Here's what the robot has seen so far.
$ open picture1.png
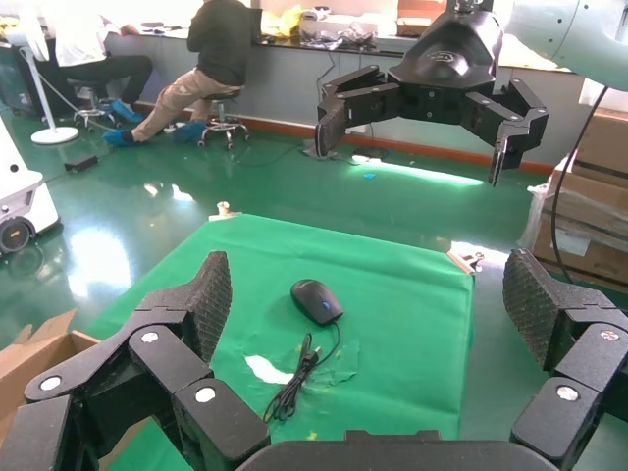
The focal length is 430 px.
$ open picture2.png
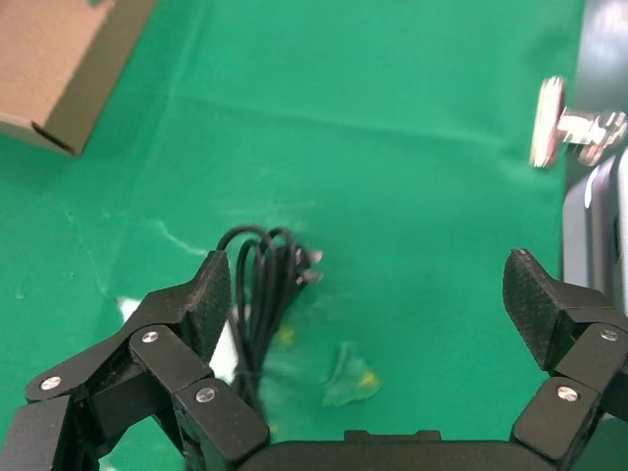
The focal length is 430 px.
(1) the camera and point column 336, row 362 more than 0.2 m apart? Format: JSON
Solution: {"value": true}
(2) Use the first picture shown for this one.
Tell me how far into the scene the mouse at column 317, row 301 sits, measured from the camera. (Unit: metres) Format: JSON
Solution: {"value_m": 0.71}
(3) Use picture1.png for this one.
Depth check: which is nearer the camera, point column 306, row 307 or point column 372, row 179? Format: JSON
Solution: {"value": "point column 306, row 307"}
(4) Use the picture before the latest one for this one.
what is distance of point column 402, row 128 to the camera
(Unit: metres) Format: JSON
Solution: {"value_m": 3.29}
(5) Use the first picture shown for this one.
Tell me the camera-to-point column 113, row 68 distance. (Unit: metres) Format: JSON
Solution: {"value_m": 3.55}
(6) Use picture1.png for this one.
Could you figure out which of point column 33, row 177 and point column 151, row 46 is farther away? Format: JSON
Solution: {"value": "point column 151, row 46"}
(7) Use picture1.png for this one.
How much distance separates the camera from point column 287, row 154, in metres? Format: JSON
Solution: {"value_m": 3.28}
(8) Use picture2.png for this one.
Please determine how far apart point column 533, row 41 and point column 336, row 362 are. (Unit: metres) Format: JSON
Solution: {"value_m": 0.31}
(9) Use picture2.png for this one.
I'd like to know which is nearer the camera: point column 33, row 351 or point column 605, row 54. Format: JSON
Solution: {"value": "point column 33, row 351"}
